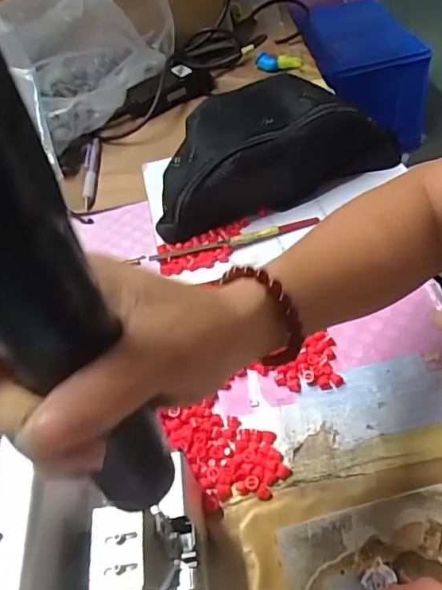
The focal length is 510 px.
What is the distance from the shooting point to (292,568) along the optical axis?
0.318 meters

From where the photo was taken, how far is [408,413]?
15.27 inches

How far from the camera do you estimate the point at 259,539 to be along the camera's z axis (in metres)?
0.348

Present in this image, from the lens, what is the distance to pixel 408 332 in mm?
435

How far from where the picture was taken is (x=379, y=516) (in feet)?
1.060

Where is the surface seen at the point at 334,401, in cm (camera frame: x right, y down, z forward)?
(9.3, 8.6, 40.6)

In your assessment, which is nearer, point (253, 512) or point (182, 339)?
point (182, 339)

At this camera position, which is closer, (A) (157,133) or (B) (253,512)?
(B) (253,512)

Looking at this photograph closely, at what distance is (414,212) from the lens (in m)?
0.308

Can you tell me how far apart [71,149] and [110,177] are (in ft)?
0.294

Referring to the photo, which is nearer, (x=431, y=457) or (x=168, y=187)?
(x=431, y=457)

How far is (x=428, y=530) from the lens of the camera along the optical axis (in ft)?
1.025

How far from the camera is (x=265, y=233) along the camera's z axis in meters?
0.530

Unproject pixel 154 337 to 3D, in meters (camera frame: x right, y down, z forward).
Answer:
(-0.022, 0.014, 0.175)

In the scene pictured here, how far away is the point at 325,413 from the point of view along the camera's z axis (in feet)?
1.310

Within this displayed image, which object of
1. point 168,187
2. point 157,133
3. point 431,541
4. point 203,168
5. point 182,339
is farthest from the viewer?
point 157,133

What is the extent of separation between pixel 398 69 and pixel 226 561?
182.7 cm

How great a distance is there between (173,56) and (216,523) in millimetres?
671

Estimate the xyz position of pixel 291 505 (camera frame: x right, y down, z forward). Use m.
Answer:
(0.051, 0.149, 0.361)

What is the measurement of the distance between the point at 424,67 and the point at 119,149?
1.533 m

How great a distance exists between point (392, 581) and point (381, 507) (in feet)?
0.144

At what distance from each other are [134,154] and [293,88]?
24.3 cm

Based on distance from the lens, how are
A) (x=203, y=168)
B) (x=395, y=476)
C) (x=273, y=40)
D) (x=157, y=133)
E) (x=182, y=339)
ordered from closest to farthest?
(x=182, y=339), (x=395, y=476), (x=203, y=168), (x=157, y=133), (x=273, y=40)
